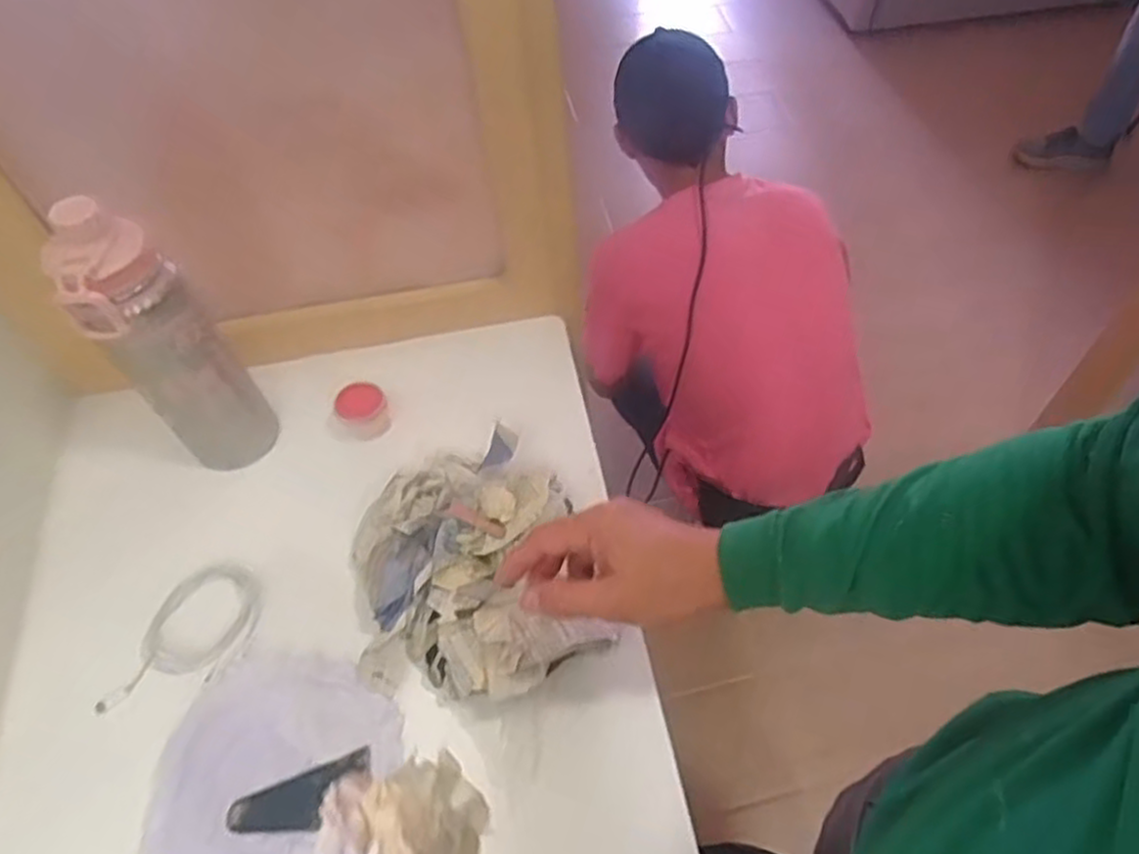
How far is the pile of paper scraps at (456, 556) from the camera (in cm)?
62.5
